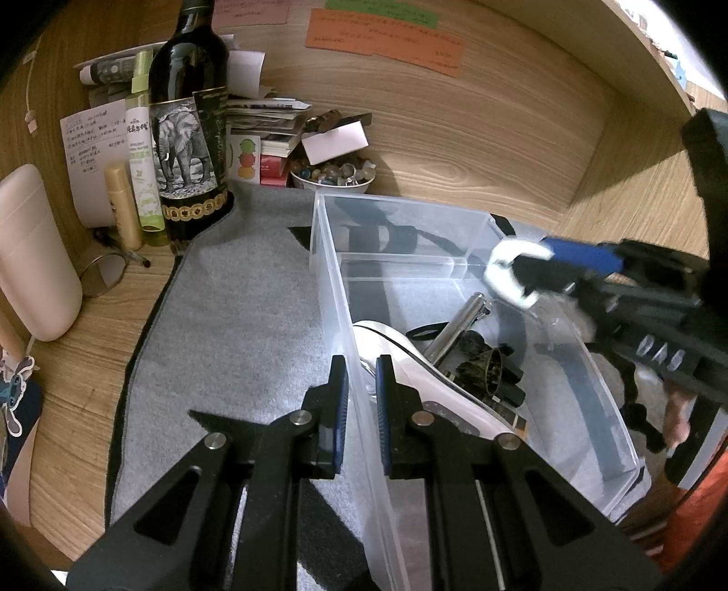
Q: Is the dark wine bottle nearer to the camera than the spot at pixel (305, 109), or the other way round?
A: The dark wine bottle.
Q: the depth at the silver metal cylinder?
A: 21.1 centimeters.
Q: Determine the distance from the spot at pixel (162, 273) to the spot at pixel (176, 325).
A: 8.1 centimeters.
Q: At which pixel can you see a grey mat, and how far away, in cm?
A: (237, 328), 19.1 centimeters
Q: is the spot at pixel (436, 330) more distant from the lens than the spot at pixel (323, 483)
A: Yes.
